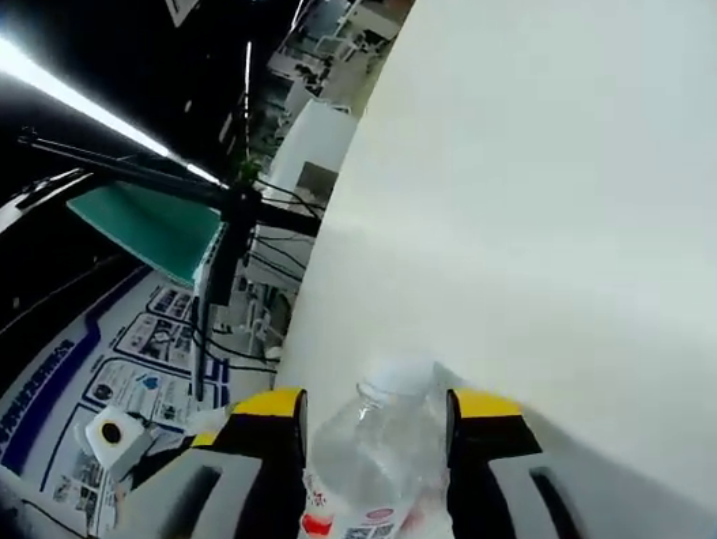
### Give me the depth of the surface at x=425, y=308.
Looks like 16.8 cm.

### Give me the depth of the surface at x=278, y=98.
Looks like 456.4 cm.

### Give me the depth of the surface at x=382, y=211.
Looks like 25.2 cm.

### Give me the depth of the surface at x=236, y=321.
Looks like 327.7 cm.

